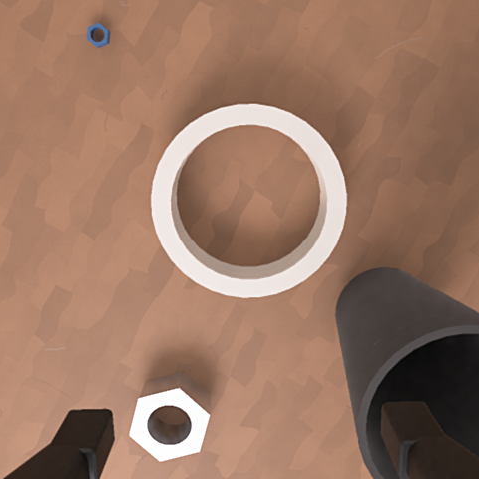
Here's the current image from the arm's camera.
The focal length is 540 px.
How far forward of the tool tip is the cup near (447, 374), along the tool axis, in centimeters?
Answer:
12.9 centimeters.
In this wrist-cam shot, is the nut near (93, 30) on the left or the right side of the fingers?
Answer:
Left.
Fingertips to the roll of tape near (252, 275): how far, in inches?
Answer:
6.1 inches.
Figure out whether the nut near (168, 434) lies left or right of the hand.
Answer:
Left.
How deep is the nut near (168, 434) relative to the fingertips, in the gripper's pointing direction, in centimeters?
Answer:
16.1 centimeters.
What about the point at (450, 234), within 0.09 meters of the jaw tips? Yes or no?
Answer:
No.
